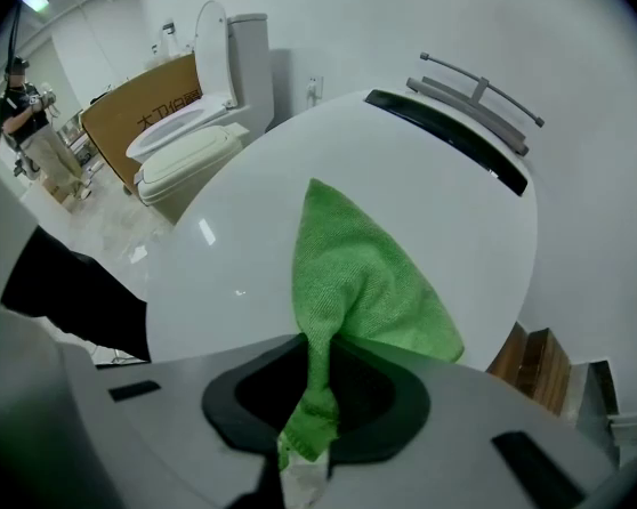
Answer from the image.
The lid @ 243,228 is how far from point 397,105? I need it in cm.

The distance is about 31 centimeters.

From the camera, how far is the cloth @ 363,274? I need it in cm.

The cloth @ 363,274 sits about 11 centimeters away.

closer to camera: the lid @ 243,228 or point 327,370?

The closer one is point 327,370.

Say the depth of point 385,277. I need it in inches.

Close to 4 inches.

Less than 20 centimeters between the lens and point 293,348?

yes

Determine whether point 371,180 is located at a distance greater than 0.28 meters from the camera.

no

